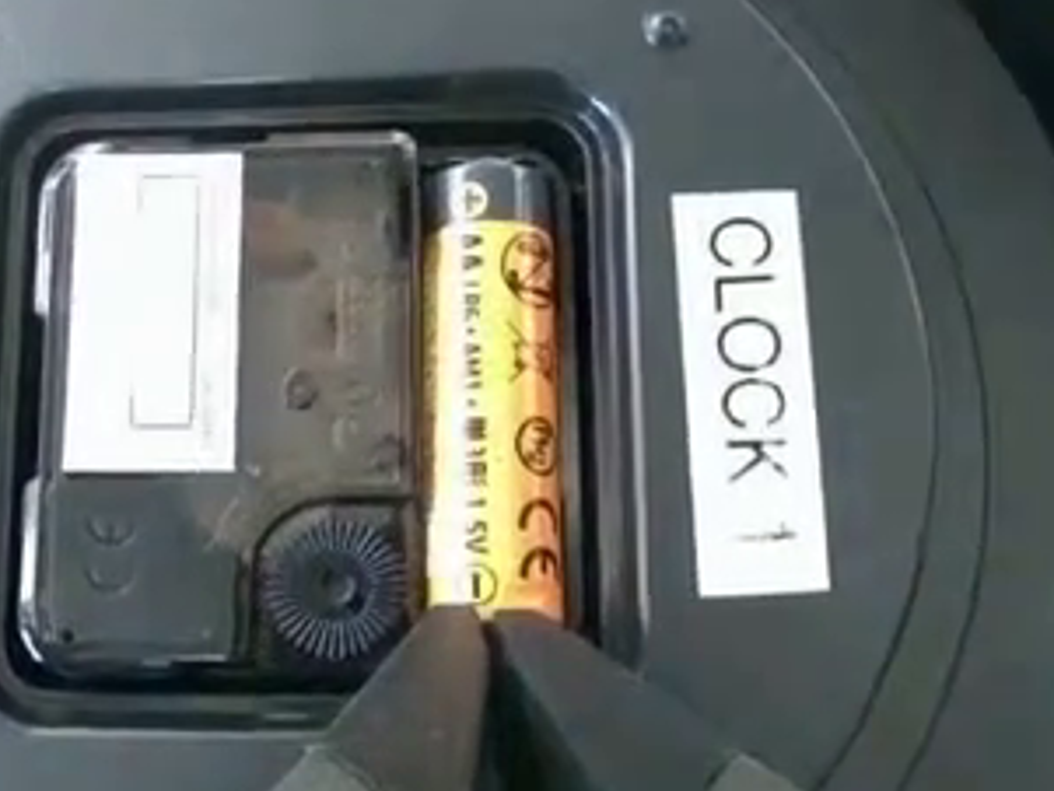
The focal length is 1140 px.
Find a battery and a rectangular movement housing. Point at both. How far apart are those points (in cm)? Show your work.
Battery: pixel (505, 470), depth ~ 10.4 cm
Rectangular movement housing: pixel (211, 400), depth ~ 10.8 cm
Offset across the image ~ 2.8 cm
Depth offset = 10.8 - 10.4 = 0.4 cm
Total distance = sqrt(offset across the image**2 + depth offset**2) = sqrt(2.8**2 + 0.4**2) = 2.8 cm
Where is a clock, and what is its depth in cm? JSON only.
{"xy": [302, 453], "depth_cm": 10.6}
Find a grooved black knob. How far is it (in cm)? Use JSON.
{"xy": [337, 589], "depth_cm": 10.4}
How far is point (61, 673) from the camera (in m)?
0.107
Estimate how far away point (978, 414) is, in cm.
11.2
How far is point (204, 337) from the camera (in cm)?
10.9
